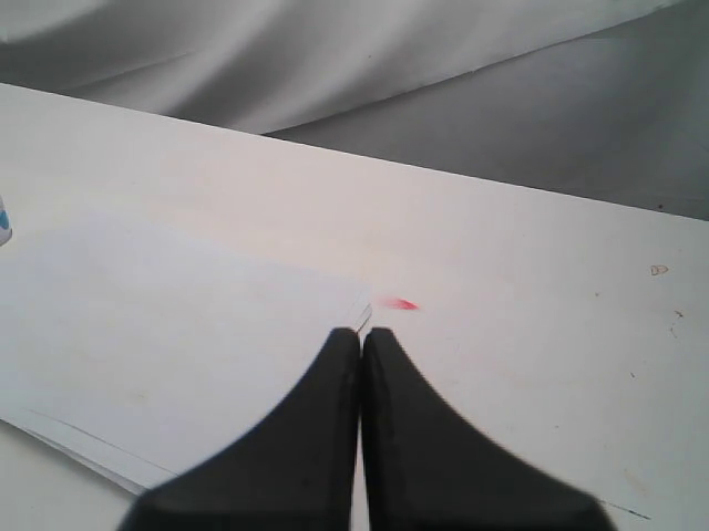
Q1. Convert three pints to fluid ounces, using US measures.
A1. Three US pints equal 48 US fluid ounces.

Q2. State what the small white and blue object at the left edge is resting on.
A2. It is resting on the pale, flat surface.

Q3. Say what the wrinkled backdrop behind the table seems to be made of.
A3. It seems to be made of fabric or a similar flexible sheet material.

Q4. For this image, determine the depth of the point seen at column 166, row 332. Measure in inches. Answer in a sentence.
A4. The point seen at column 166, row 332 sits about 17.1 inches away.

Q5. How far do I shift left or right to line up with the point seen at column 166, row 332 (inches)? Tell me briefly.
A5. Something like 5.8 inches to the left.

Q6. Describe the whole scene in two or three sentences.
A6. A mostly bare, pale surface with a few small marks and a red smudge stretches across the view, with a large white sheet-like area on its left side. Dark gripper fingers reach in from the bottom, and a small white and blue object is cut off at the left edge. Behind the surface hangs a wrinkled grey-white material.

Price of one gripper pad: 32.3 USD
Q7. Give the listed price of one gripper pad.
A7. 32.3 USD

